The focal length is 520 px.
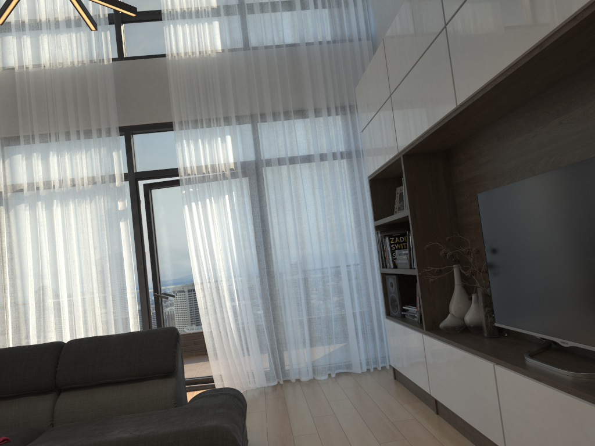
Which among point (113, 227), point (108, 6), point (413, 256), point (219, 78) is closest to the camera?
point (108, 6)

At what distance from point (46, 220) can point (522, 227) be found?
12.5 ft

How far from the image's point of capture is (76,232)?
15.0ft

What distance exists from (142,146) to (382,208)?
233 centimetres

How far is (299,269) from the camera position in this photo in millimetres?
4622

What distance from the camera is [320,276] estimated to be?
15.5 ft

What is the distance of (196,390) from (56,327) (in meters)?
1.33

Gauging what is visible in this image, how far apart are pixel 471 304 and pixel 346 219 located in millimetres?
1848

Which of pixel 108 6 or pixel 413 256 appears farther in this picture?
pixel 413 256

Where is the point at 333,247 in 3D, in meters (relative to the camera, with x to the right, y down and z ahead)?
(0.33, 0.22, 4.73)

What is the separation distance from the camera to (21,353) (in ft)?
9.52

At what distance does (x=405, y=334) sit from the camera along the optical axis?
3691mm

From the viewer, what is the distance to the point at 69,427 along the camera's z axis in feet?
8.09

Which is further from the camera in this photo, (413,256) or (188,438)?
(413,256)

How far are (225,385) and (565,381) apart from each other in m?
2.85

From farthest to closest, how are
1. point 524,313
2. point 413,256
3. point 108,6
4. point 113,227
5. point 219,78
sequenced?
point 219,78
point 113,227
point 413,256
point 524,313
point 108,6

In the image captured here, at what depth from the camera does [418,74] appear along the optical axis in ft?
9.35

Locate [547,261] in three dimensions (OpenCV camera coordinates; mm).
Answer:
(1040, 161, 2147)

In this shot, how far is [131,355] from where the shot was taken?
2.87m

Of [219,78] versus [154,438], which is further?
[219,78]

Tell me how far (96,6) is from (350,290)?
3437 millimetres

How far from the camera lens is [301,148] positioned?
483cm

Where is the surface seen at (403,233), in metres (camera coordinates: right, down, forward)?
(0.86, 0.08, 4.18)
